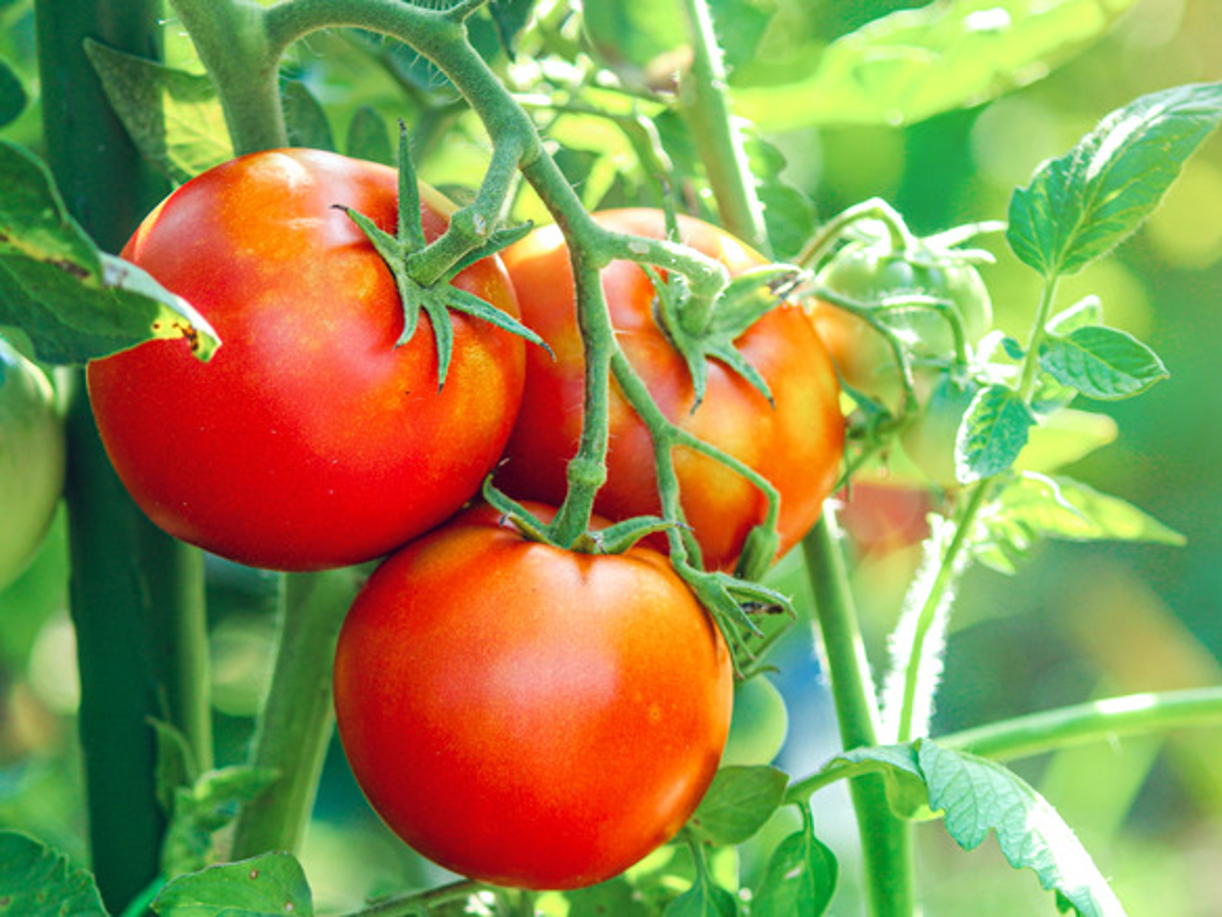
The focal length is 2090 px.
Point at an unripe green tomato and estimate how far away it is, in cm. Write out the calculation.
Pixel: (919, 323)
Edge pixels: (817, 325), (986, 296)
Size in the image = √((986 - 817)² + (325 - 296)²) = 171 px
Actual size ≈ 3.5 cm
Distance from the camera = focal length · actual size / size in the image = 2090 · 3.5 / 171 = 42.8 cm
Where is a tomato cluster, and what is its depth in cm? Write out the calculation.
Pixel: (390, 453)
Edge pixels: (183, 189), (710, 779)
Size in the image = √((710 - 183)² + (779 - 189)²) = 791 px
Actual size ≈ 13.5 cm
Distance from the camera = focal length · actual size / size in the image = 2090 · 13.5 / 791 = 35.7 cm
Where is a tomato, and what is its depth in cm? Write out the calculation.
Pixel: (302, 371)
Edge pixels: (231, 162), (365, 560)
Size in the image = √((365 - 231)² + (560 - 162)²) = 420 px
Actual size ≈ 7.0 cm
Distance from the camera = focal length · actual size / size in the image = 2090 · 7.0 / 420 = 34.8 cm
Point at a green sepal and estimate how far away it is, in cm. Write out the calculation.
Pixel: (442, 285)
Edge pixels: (400, 135), (549, 352)
Size in the image = √((549 - 400)² + (352 - 135)²) = 263 px
Actual size ≈ 4.4 cm
Distance from the camera = focal length · actual size / size in the image = 2090 · 4.4 / 263 = 35.0 cm
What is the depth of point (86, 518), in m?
0.428
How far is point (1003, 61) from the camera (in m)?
0.493
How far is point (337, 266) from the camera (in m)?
0.347
